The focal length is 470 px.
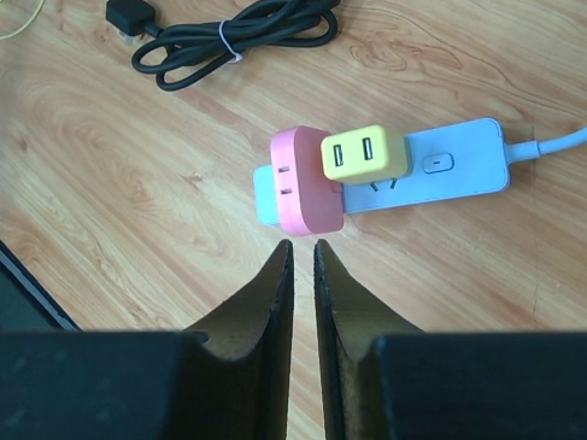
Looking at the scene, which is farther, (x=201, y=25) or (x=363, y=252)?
(x=201, y=25)

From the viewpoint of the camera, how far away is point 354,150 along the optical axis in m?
0.256

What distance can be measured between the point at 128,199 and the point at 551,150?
1.188 ft

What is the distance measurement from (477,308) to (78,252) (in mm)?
391

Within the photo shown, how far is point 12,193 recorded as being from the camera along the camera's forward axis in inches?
21.64

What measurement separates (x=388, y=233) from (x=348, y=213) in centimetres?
3.3

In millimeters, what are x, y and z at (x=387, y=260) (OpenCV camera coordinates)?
(65, 28, 324)

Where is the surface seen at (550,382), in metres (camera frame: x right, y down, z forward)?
(0.018, 0.011, 0.032)

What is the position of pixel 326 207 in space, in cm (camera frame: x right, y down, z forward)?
(2.0, -0.7, 27.9)

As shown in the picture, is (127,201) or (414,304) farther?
(127,201)

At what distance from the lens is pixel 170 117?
0.424 metres

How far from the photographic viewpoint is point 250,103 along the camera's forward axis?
0.380 m

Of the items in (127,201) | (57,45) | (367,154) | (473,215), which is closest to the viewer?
(367,154)

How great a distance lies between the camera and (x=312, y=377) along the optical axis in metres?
0.354

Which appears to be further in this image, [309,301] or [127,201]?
[127,201]

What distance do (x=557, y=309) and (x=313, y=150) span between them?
0.562 feet

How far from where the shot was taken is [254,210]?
0.378 meters

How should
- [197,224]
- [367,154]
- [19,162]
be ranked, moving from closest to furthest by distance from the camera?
[367,154] → [197,224] → [19,162]

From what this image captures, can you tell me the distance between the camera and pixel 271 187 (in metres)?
0.337

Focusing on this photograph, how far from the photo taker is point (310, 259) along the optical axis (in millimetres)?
354

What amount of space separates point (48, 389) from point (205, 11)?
0.422 meters

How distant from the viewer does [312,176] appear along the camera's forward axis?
0.884 ft

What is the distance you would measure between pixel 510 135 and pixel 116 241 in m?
0.363
